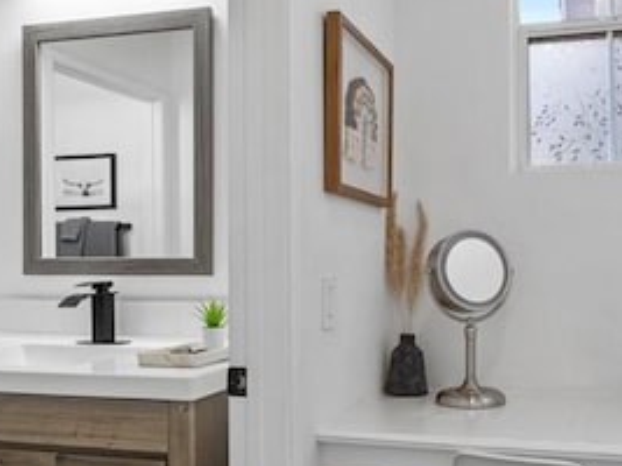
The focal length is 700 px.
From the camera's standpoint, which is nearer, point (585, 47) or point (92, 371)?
point (92, 371)

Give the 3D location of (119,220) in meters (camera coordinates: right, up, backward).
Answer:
(-0.58, 0.03, -2.40)

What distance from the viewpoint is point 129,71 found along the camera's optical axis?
2409 millimetres

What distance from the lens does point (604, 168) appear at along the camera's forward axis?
2019mm

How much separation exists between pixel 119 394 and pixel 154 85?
109 centimetres

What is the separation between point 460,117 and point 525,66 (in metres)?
0.27

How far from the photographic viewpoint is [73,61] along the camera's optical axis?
8.22 ft

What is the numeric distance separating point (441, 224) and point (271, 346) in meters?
0.96

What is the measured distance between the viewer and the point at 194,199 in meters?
2.28

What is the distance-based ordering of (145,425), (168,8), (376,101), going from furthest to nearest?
(168,8) → (376,101) → (145,425)

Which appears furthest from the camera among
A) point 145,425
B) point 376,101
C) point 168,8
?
point 168,8

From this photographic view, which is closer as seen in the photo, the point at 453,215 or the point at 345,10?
the point at 345,10

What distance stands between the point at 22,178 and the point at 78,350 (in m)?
0.72

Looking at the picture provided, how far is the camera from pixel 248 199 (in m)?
1.45

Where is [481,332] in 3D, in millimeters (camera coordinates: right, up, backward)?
(534, -310, -2131)

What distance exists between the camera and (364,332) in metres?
1.93

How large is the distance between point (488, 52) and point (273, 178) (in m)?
1.07

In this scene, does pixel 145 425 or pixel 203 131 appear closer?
pixel 145 425

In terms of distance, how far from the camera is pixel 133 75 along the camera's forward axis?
94.4 inches

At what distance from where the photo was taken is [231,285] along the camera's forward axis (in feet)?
4.83

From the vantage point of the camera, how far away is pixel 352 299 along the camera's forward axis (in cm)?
183

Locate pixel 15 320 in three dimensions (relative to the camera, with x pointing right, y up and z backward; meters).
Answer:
(-0.94, -0.29, -2.52)

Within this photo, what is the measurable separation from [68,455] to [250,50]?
98 centimetres
